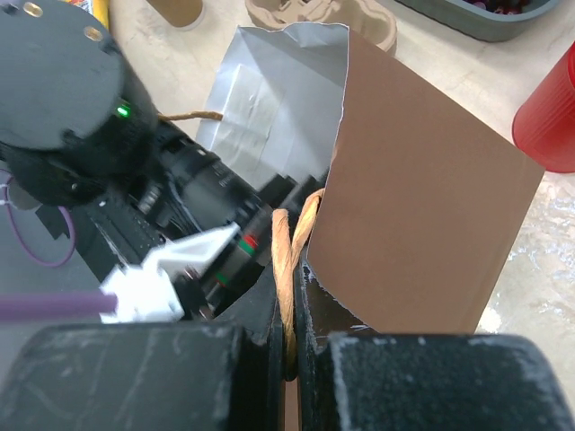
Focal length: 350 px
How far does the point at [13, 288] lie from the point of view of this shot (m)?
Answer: Close to 0.538m.
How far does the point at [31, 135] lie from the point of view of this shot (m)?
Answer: Close to 0.123m.
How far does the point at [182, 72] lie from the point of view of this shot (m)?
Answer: Close to 0.555m.
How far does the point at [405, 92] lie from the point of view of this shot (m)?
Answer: Close to 0.162m.
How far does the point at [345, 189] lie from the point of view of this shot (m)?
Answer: Close to 0.149m.
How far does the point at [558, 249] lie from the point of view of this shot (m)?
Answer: Close to 0.392m.
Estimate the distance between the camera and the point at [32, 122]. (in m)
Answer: I'd say 0.123m.
